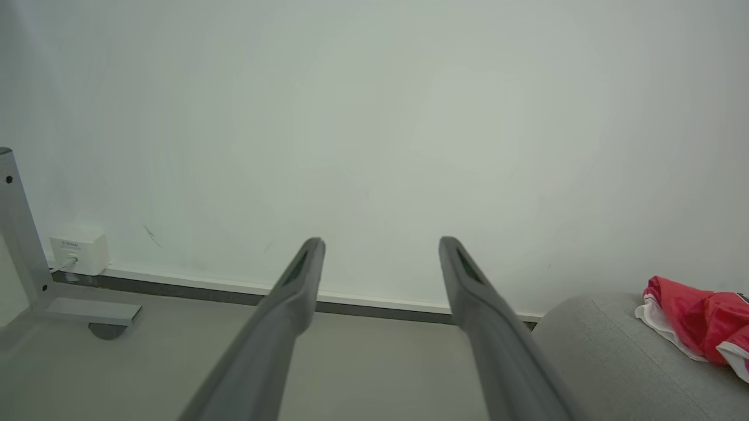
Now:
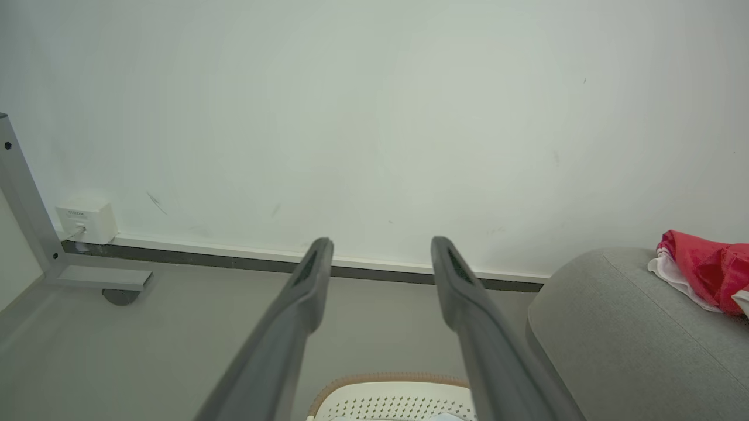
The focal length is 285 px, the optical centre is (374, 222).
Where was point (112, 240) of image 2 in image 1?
[103, 271]
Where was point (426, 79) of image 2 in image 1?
[419, 127]
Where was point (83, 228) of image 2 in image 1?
[75, 259]
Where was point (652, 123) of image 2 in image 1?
[634, 170]
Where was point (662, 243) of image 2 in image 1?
[648, 289]
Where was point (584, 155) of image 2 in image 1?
[571, 199]
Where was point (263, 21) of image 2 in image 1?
[267, 71]
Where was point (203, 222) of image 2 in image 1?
[197, 256]
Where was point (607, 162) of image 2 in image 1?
[593, 206]
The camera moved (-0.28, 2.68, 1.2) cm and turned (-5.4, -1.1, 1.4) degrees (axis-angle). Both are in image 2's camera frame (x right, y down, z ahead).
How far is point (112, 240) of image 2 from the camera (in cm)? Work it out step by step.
Same point in image 1: (103, 271)
Lens distortion: too large to triangulate
Depth ≈ 64.5 cm
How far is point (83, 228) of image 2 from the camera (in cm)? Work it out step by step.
Same point in image 1: (75, 259)
Lens distortion: too large to triangulate
Depth ≈ 59.3 cm
